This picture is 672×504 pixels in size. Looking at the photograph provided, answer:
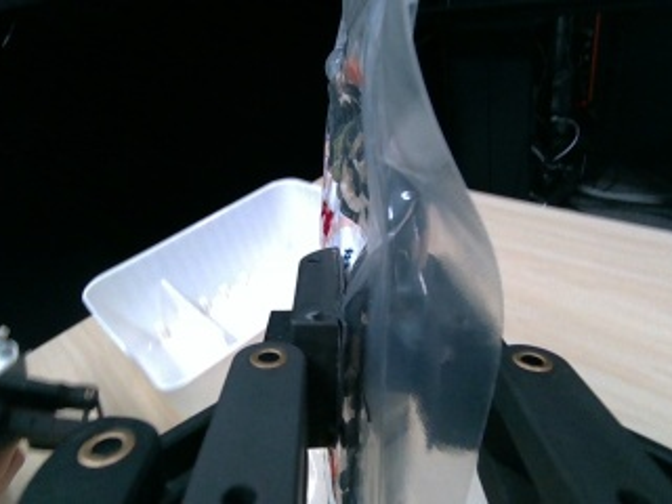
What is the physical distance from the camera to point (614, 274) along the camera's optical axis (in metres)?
0.40

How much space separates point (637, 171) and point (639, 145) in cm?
10.0

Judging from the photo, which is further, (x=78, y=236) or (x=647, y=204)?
(x=647, y=204)

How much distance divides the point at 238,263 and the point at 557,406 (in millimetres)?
460

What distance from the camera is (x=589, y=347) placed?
0.34 m

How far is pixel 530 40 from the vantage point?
1248 mm

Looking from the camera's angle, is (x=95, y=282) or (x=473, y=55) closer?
(x=95, y=282)

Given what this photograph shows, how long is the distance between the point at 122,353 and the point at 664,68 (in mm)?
1631

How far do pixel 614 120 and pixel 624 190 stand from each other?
25.3cm

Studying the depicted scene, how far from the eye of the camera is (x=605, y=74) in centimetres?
159.5

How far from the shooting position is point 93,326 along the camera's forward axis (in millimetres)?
508

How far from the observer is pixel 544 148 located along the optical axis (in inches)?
62.13

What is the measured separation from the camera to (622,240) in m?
0.43

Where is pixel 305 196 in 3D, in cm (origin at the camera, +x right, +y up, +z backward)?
(-3.3, 6.0, -49.0)

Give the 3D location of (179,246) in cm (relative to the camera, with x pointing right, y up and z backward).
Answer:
(-15.6, 0.5, -45.3)

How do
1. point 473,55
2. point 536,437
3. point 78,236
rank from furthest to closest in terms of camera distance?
point 473,55 > point 78,236 > point 536,437

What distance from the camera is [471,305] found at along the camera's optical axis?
61mm

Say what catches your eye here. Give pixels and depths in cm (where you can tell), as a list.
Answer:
- tub [198, 284]: 47.4 cm
- bag [408, 158]
